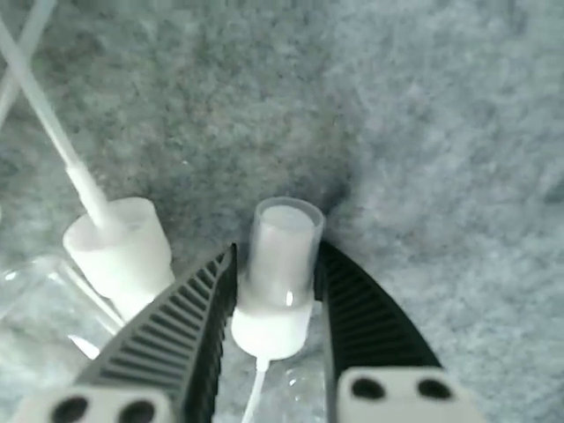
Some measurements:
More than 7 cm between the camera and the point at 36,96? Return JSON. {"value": true}
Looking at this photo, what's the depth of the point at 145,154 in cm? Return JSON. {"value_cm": 10.9}
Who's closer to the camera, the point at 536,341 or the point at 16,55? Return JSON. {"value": "point at 16,55"}
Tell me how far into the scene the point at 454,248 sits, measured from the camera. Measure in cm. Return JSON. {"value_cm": 12.5}
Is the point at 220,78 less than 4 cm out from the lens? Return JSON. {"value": false}
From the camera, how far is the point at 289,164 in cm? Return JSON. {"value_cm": 11.1}
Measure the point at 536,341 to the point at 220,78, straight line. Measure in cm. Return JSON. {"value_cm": 14.5}
